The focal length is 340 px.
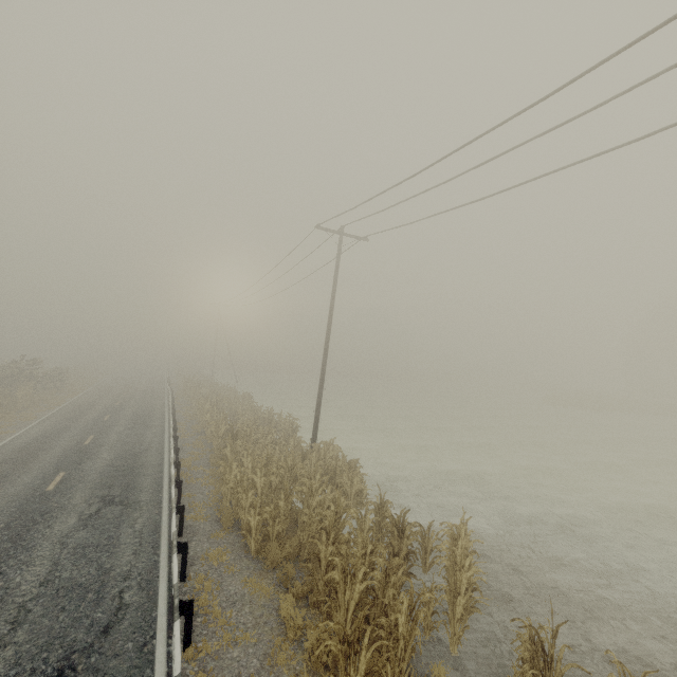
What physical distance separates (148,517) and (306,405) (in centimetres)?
2819

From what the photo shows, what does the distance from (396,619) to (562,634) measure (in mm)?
4552

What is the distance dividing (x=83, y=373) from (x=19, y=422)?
27184 mm

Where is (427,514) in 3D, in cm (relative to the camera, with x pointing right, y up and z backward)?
(340, -670, -1288)

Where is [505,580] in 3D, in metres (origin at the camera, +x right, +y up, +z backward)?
(4.55, -6.61, -9.25)

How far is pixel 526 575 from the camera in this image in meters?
9.49

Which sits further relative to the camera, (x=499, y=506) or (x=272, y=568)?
(x=499, y=506)

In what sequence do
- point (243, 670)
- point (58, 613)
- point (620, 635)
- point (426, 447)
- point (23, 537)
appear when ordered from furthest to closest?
point (426, 447) → point (23, 537) → point (620, 635) → point (58, 613) → point (243, 670)

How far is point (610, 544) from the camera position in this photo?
11.6m

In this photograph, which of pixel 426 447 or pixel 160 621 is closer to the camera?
pixel 160 621

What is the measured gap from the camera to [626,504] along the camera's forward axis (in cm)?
1548

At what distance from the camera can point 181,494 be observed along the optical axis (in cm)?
1158

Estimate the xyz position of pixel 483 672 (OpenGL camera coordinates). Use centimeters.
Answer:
(279, -639, -648)

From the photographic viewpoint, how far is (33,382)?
1112 inches

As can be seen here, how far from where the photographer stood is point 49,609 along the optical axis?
6.66 m

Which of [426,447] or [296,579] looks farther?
[426,447]

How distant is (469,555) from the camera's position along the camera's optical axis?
7961 millimetres

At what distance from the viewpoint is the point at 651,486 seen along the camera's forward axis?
724 inches

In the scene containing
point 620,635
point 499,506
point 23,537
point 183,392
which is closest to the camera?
point 620,635

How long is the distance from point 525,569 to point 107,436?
20118 mm

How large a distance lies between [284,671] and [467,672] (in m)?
3.49
